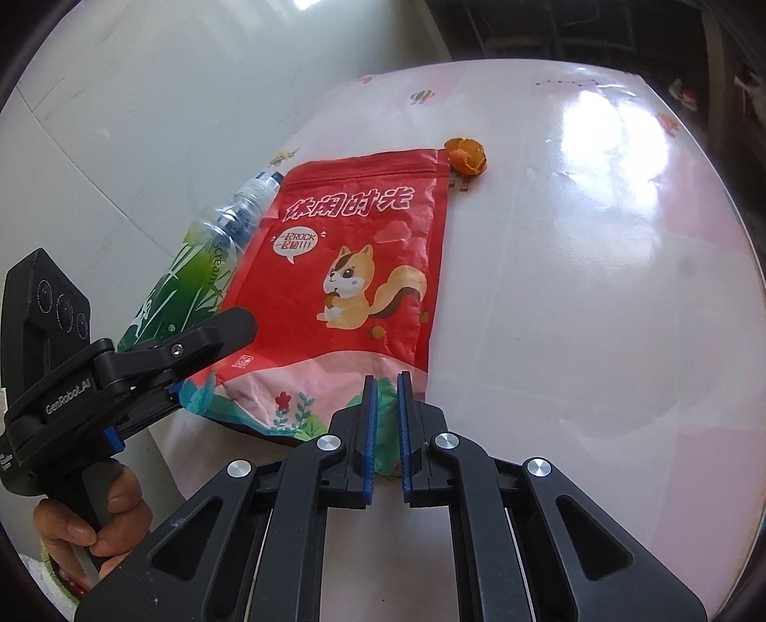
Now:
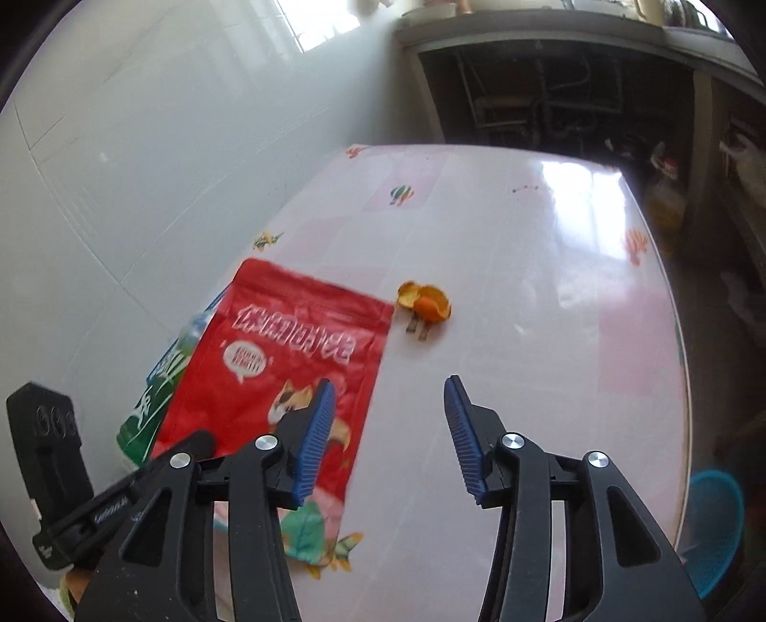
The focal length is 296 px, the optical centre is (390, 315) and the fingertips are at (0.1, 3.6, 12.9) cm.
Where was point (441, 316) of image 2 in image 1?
[475, 171]
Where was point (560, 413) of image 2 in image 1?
[635, 247]
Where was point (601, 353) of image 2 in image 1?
[659, 196]
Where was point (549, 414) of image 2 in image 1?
[623, 248]
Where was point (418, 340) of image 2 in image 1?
[459, 191]
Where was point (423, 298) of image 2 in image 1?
[463, 152]
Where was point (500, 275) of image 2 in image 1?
[536, 140]
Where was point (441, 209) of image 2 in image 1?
[465, 101]
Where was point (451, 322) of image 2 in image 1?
[492, 174]
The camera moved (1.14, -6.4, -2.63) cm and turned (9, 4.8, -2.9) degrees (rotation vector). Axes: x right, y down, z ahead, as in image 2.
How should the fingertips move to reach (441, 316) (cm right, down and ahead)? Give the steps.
Same point in image 1: (475, 171)
Lens distortion: too large to triangulate
Depth ~ 20.6 cm
Right of the camera = (x - centre x) * depth / focal length = (441 - 390) * 20.6 / 296 = 3.5 cm
Down from the camera = (y - centre y) * depth / focal length = (316 - 315) * 20.6 / 296 = 0.1 cm
From the fingertips = (right, down, depth) - fingertips = (3.5, 0.1, 20.6) - (0.1, 3.6, 12.9) = (3.4, -3.5, 7.7) cm
Is that point where the fingertips would close? no
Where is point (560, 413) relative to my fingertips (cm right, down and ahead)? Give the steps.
Same point in image 1: (635, 247)
Lens distortion: too large to triangulate
Depth ~ 13.9 cm
Right of the camera ~ 9.5 cm
Down from the camera ~ 5.5 cm
From the fingertips = (right, down, depth) - fingertips = (9.5, 5.5, 13.9) - (0.1, 3.6, 12.9) = (9.4, 1.9, 1.0) cm
Is that point where the fingertips would close? no
